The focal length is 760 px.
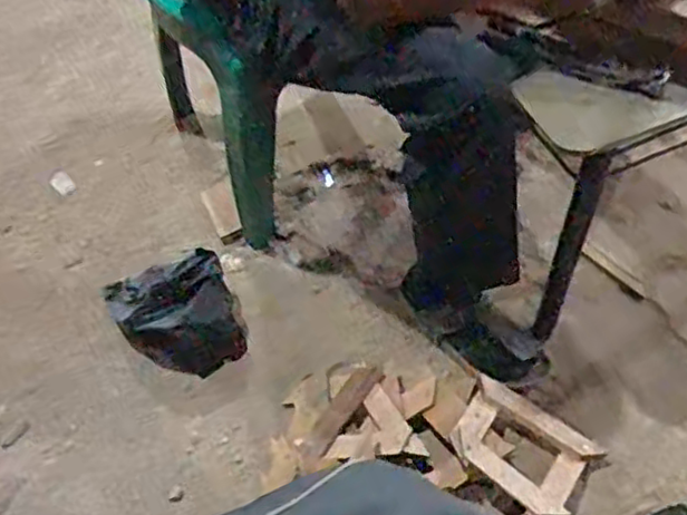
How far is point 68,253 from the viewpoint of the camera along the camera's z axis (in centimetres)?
132.4

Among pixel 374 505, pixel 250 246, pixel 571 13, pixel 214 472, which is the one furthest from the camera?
pixel 250 246

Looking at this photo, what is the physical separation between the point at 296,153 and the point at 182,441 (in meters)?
0.580

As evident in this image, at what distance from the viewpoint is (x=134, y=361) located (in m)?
1.159

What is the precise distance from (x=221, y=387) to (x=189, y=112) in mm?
577

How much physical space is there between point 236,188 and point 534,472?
71.1 cm

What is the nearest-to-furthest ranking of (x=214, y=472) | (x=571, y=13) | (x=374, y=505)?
(x=374, y=505) → (x=571, y=13) → (x=214, y=472)

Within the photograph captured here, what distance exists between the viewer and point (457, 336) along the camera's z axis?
45.19 inches

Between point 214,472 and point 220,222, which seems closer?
point 214,472

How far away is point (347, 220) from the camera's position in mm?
1300

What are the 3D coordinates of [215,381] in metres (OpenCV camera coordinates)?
(-0.193, 0.188, 1.139)

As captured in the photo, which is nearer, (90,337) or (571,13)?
(571,13)

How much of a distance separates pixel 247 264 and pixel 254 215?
96 millimetres

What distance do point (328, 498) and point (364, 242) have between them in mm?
770

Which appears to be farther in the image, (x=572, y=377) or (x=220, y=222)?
(x=220, y=222)

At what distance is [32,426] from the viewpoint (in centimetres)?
111.6

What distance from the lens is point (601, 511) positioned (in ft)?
3.323

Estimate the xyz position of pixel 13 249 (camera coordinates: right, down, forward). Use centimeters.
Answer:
(-58.6, -1.5, 133.4)

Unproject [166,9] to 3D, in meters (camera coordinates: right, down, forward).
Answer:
(-0.244, -0.342, 1.044)

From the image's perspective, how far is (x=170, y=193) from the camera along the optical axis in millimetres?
1417

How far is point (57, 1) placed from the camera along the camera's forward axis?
5.439ft

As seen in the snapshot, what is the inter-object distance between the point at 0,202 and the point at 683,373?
120.6cm

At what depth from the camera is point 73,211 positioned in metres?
1.383
